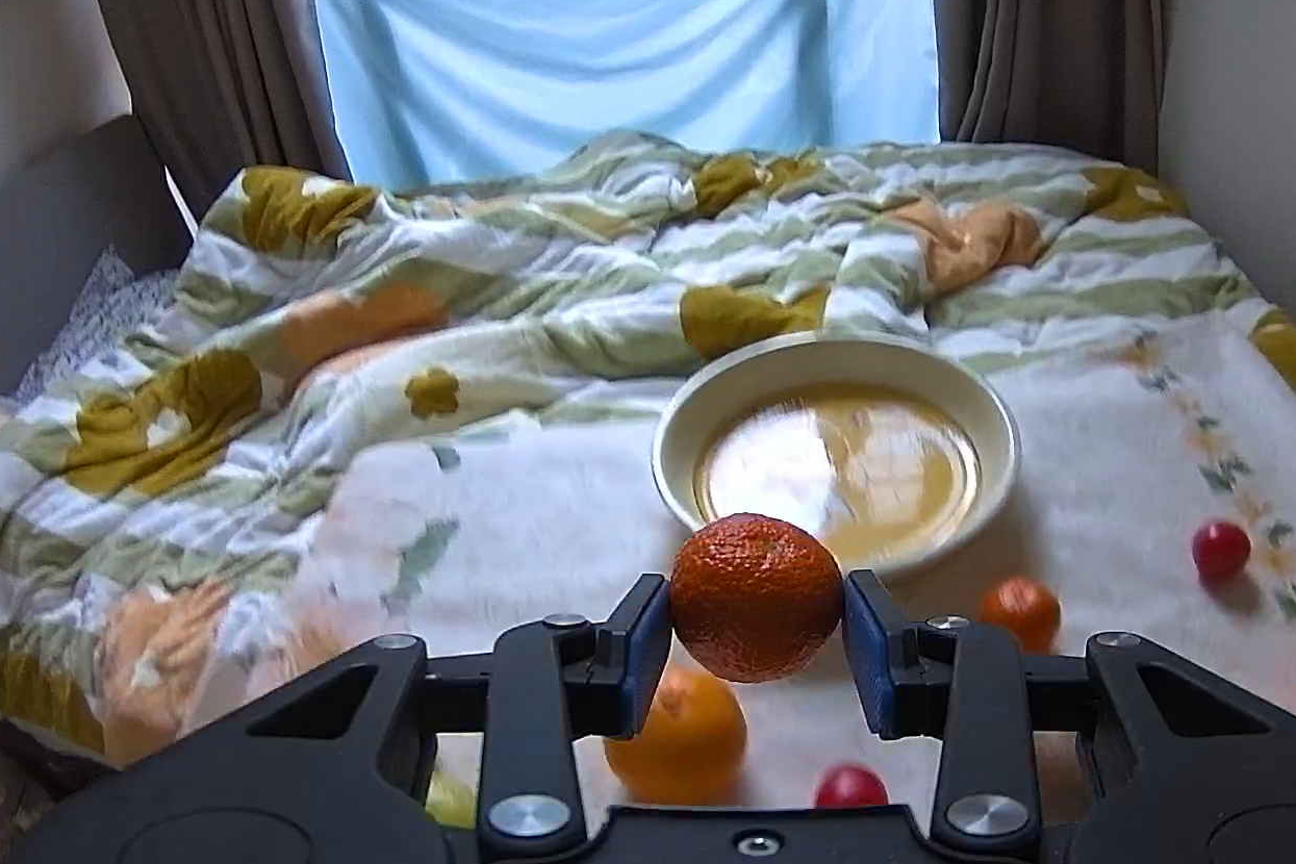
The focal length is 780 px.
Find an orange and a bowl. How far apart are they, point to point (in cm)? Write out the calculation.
Orange: at (756, 588), depth ≈ 13.0 cm
Bowl: at (941, 396), depth ≈ 45.4 cm
Gap across the image ≈ 11.6 cm
Depth gap = 45.4 - 13.0 = 32.4 cm
Distance = sqrt(gap across the image^2 + depth gap^2) = sqrt(11.6^2 + 32.4^2) = 34.4 cm
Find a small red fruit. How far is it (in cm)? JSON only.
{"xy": [848, 785], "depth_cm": 26.6}
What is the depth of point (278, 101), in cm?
122.8
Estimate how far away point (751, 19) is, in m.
1.414
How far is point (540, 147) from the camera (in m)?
1.530
